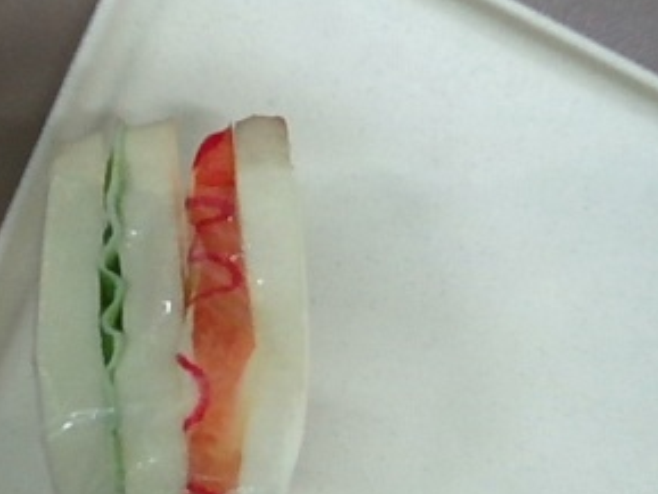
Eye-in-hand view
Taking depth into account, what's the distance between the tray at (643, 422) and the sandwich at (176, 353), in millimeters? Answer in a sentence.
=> That's roughly 160 mm.
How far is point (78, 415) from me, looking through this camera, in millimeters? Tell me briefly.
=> Close to 136 mm.
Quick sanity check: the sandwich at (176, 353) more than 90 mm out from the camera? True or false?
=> True.
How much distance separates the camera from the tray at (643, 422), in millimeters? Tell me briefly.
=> Roughly 251 mm.
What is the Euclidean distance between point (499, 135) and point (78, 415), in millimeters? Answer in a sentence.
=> They're about 139 mm apart.
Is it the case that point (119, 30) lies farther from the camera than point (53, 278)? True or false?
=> True.
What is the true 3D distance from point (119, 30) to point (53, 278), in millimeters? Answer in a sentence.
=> It comes to 94 mm.
